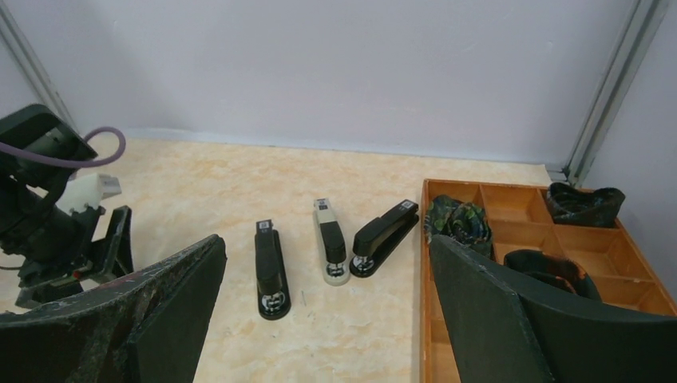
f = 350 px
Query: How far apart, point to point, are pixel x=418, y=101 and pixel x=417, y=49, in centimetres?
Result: 10.0 cm.
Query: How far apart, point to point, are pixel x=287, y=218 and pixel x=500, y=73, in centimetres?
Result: 46.0 cm.
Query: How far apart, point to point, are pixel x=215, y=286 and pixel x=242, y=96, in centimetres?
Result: 68.3 cm.
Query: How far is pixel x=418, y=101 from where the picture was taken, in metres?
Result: 0.678 m.
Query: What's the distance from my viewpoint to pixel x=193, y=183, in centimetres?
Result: 67.4 cm.
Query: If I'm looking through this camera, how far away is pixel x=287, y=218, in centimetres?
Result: 57.9 cm.
